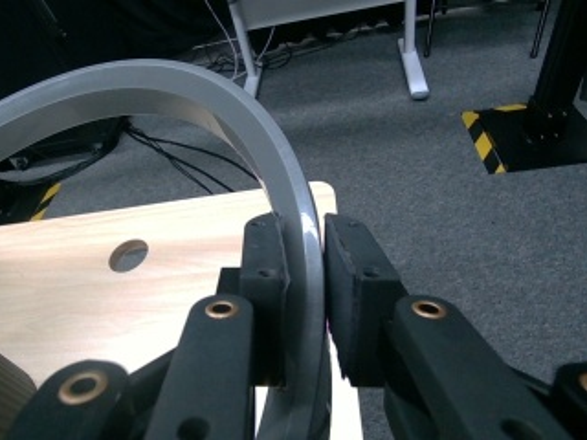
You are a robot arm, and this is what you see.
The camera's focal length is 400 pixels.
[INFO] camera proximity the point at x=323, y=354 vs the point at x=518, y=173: The point at x=323, y=354
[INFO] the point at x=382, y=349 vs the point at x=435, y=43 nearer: The point at x=382, y=349
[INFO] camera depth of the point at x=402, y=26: 2.11m
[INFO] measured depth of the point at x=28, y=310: 0.43m
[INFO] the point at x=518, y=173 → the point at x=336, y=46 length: 1.19m
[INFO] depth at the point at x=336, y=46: 2.08m
